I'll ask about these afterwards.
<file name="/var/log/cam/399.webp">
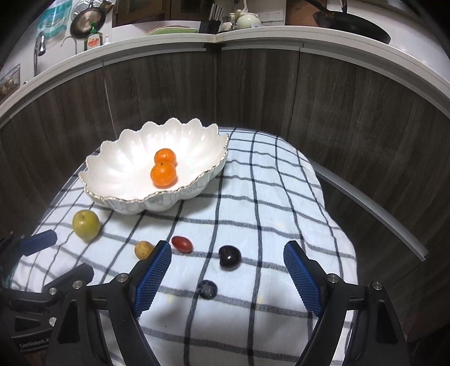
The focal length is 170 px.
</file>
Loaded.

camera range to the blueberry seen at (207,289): 158 millimeters.
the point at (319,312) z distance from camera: 56 millimeters.
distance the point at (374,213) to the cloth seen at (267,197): 346 millimeters.
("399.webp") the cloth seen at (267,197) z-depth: 278 millimeters.
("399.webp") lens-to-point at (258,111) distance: 536 millimeters.
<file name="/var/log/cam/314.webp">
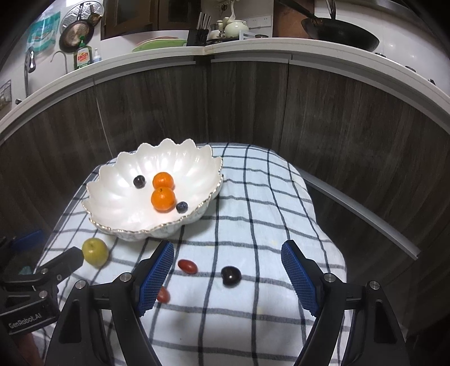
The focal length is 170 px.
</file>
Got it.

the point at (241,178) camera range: 389 millimeters.
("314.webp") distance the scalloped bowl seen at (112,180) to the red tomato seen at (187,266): 273 millimeters.
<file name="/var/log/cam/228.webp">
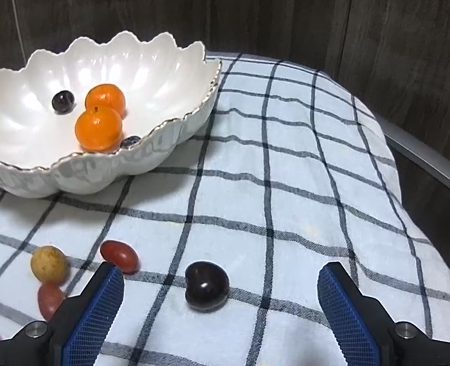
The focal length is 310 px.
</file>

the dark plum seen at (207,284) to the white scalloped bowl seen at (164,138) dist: 101 millimeters.
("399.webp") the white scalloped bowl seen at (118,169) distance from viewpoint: 321 millimeters.
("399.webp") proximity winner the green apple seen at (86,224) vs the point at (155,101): The green apple seen at (86,224).
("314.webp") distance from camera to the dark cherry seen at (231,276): 201 millimeters.
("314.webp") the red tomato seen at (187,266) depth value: 219 millimeters.
